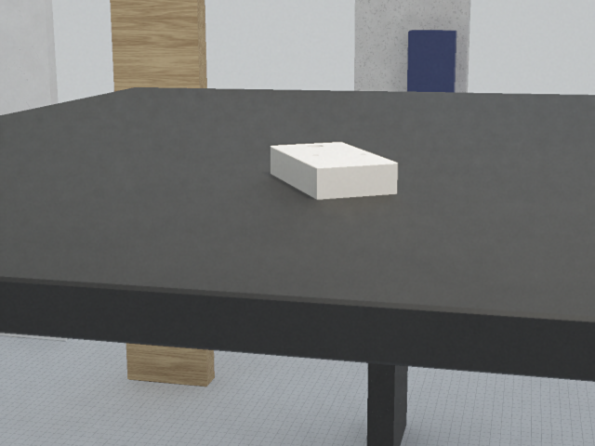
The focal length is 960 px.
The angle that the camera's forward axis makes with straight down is 77 degrees.
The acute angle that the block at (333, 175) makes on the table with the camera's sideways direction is 72 degrees.
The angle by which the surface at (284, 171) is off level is 90 degrees.
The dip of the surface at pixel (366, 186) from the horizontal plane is 90 degrees.
